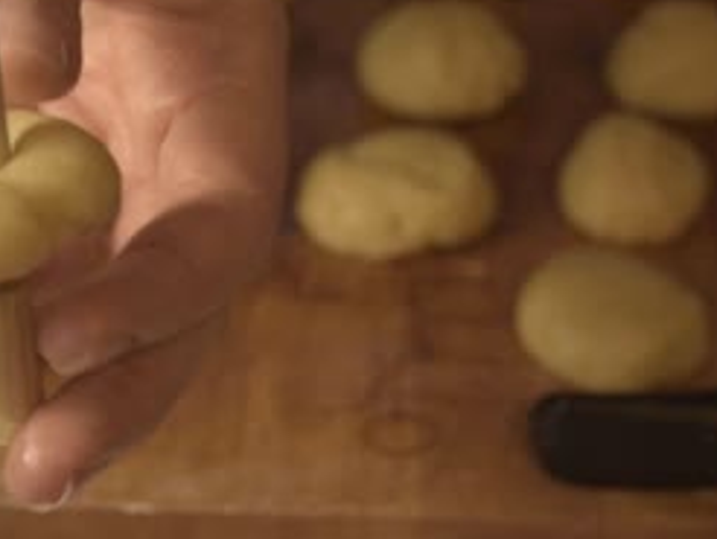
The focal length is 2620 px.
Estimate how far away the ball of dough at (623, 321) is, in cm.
57.4
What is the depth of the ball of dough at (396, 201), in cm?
60.2
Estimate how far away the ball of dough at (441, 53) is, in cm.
64.4
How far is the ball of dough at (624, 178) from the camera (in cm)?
61.0
